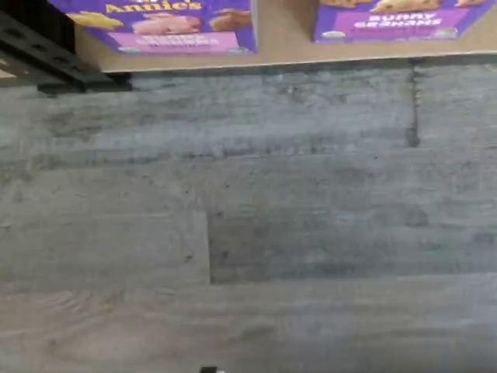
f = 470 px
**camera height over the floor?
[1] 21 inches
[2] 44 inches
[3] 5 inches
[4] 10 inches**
[1] 21 inches

